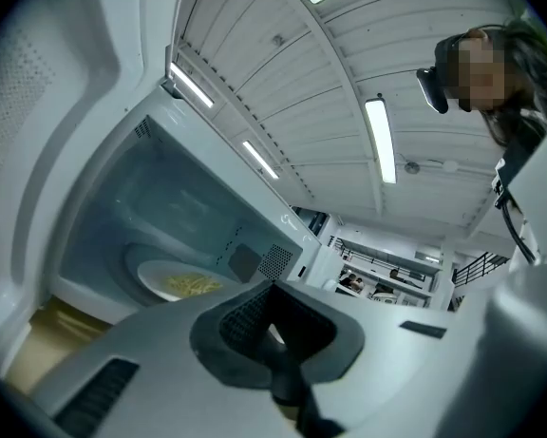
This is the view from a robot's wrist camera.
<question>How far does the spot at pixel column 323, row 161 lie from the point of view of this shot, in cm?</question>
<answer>214.3 centimeters.</answer>
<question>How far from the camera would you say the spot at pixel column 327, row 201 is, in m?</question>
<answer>3.190 meters, roughly.</answer>
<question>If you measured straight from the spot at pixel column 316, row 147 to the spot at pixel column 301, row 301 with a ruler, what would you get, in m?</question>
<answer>Straight line: 2.290 meters.</answer>
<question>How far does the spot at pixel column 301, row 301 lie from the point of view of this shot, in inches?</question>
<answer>3.0 inches, roughly.</answer>
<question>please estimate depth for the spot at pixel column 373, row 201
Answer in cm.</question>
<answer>Around 222.6 centimeters.</answer>
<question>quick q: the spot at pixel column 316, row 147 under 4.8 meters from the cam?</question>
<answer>yes</answer>
